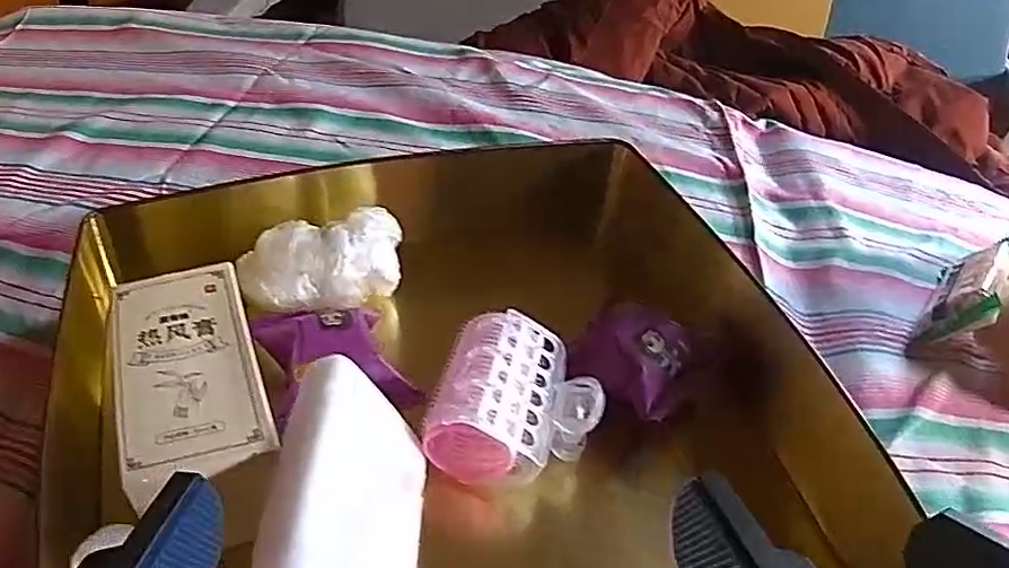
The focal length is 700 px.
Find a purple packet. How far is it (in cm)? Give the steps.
Location: (639, 354)
Edges: (586, 327), (689, 388)
Apparent size = sqrt((689 - 586)^2 + (388 - 327)^2) = 120 px
Physical size ≈ 5.0 cm
Depth = focal length * physical size / apparent size = 700 * 5.0 / 120 = 29.2 cm
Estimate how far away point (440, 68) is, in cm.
52.0
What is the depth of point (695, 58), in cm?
63.4
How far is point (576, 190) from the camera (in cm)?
35.9
